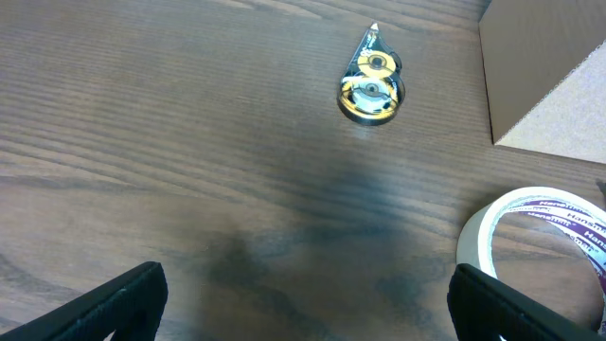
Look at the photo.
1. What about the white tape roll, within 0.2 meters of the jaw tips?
Yes.
